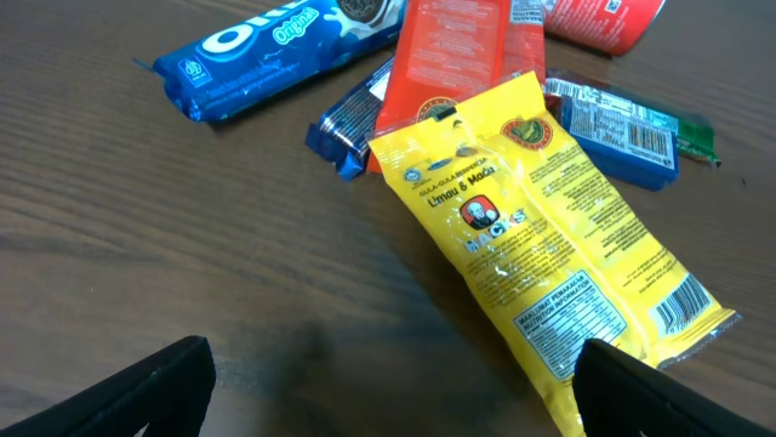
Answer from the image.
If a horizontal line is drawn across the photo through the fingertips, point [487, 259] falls above it.
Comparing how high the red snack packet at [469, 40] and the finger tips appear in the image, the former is higher.
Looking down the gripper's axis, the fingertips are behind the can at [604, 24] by 23.8 cm.
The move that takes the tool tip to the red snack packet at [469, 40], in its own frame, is 4.7 cm to the right, 6.5 cm up and 18.2 cm forward.
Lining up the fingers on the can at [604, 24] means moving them 15.1 cm to the right and 7.4 cm up.
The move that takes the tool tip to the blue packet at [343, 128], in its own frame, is 2.5 cm to the left, 2.2 cm up and 14.5 cm forward.
